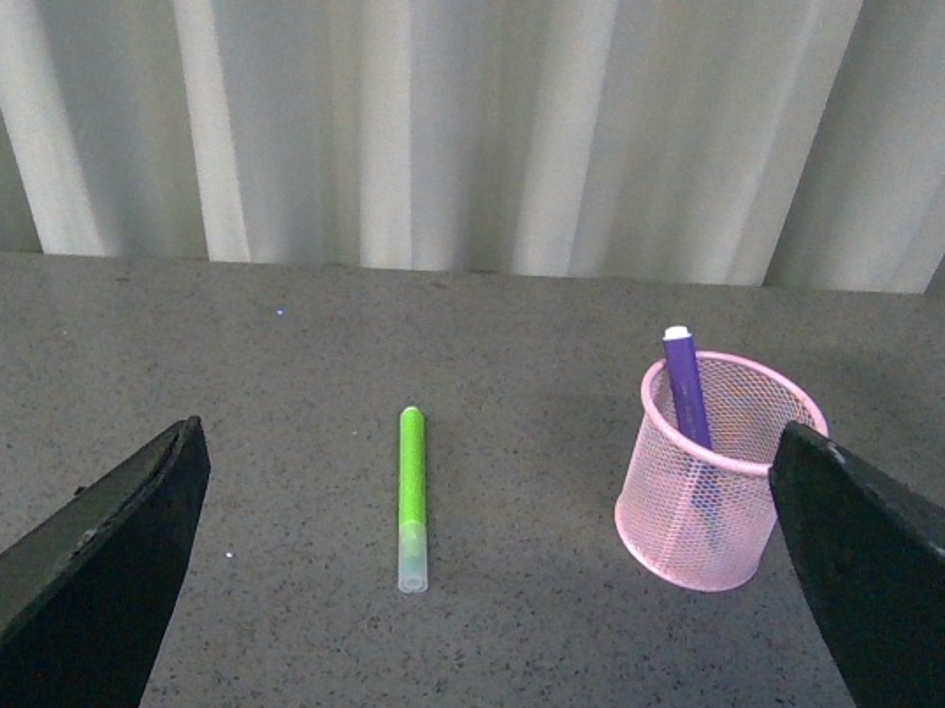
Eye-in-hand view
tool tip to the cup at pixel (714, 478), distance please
27.4cm
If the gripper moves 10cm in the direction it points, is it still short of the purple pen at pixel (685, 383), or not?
Yes
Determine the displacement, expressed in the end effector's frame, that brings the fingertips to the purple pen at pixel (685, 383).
Right 13.3cm, down 15.4cm, forward 22.2cm
